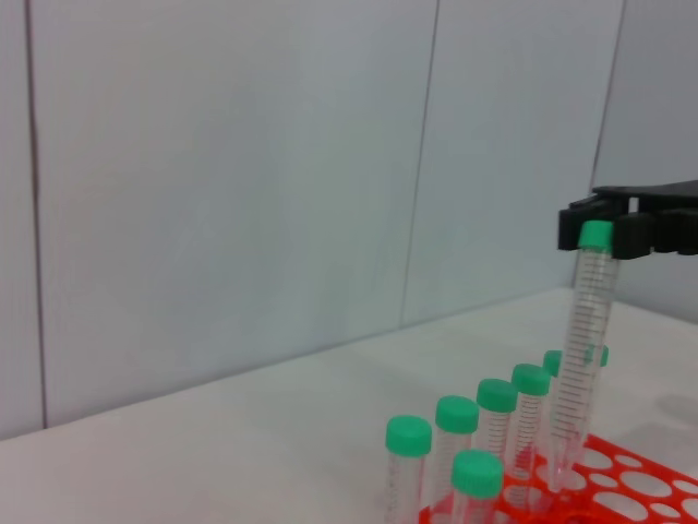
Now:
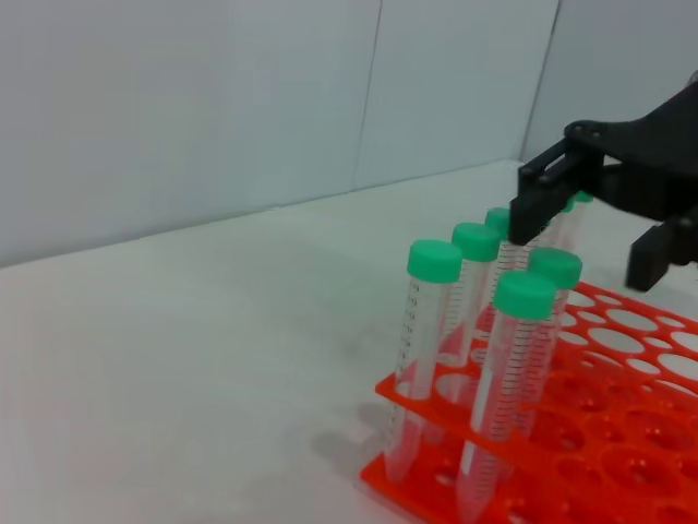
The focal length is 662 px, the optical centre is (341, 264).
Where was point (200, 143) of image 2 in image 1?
[254, 297]
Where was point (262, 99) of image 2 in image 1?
[310, 255]
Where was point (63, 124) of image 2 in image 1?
[136, 293]
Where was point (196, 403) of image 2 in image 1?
out of view
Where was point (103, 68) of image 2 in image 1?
[170, 244]
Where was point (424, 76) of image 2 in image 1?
[466, 220]
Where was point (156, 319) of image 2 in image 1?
[204, 467]
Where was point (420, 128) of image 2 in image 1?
[465, 265]
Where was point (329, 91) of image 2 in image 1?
[373, 242]
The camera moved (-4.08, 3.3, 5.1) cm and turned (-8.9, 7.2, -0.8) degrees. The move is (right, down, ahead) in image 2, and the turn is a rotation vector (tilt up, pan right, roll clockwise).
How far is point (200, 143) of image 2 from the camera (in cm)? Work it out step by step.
Same point in image 1: (254, 297)
Lens distortion: small
With the camera's turn undone = (254, 297) rotated by (8.9, -7.2, 0.8) degrees = (167, 191)
Disparity in y = 191 - 143 = 48 px
Pixels from centre = 191 - 264 = -73 px
Depth = (focal length * move down - pixels from centre * move ahead) / disparity = (662 * 3.3 - (-73) * 5.1) / 48 = (2184.6 - (-372.3)) / 48 = 2556.9 / 48 = 53.3 cm
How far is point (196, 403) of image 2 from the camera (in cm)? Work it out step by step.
Same point in image 1: out of view, so can't triangulate
Depth by eye: about 34.6 cm
